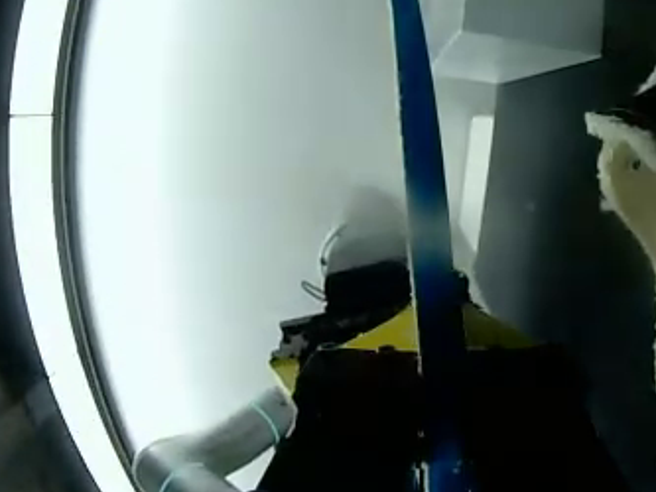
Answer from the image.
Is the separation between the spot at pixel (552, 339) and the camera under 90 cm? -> yes
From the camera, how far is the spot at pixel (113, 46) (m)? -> 1.60 m
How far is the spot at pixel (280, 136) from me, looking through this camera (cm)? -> 158 cm
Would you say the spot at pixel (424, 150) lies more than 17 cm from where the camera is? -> no
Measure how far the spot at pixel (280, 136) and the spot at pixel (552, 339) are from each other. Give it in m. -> 1.36 m
